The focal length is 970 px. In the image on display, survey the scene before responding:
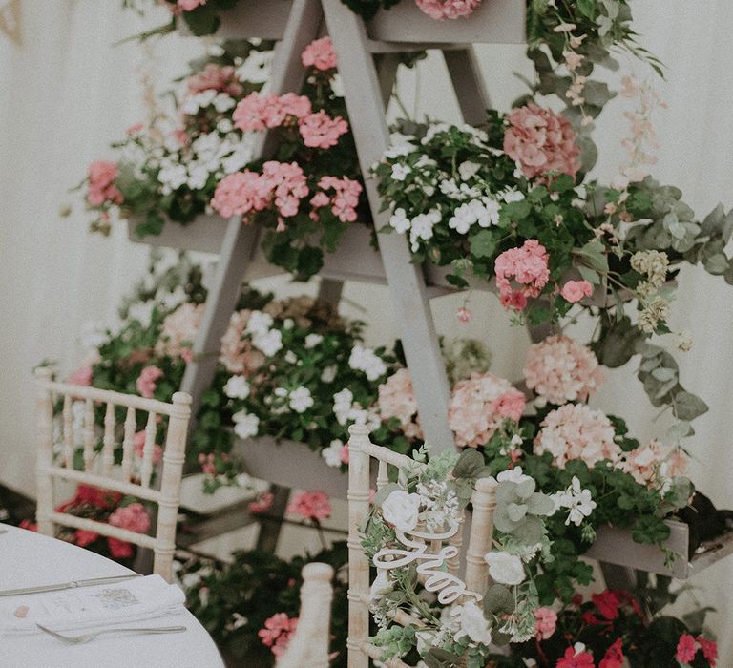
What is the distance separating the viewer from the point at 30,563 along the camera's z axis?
157 centimetres

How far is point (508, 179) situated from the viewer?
2.00m

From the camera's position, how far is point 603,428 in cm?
196

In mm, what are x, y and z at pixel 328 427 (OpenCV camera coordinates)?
(-84, 207, 2166)

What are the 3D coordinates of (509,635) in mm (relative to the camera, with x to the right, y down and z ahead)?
(192, 406, 1312)

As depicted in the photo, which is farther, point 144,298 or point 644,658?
point 144,298

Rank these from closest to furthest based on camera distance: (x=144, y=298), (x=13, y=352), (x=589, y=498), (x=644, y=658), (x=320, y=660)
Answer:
1. (x=320, y=660)
2. (x=589, y=498)
3. (x=644, y=658)
4. (x=144, y=298)
5. (x=13, y=352)

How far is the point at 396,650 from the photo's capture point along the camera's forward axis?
56.7 inches

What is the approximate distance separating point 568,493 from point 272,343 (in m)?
0.79

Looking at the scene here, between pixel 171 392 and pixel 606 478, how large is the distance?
1.04 m

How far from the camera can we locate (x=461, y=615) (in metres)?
1.31

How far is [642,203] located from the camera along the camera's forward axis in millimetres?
1934

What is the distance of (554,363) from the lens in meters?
2.02

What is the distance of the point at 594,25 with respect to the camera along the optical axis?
6.20 ft

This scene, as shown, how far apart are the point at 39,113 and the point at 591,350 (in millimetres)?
2197

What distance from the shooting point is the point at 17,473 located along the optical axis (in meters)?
3.49

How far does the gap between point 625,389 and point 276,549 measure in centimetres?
119

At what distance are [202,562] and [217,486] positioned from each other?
0.72 m

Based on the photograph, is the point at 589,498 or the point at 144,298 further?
the point at 144,298

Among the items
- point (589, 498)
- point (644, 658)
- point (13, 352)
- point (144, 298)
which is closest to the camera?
point (589, 498)

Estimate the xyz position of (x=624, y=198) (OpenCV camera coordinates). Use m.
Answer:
(0.52, -0.27, 1.95)

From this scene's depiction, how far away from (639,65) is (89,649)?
6.35 ft
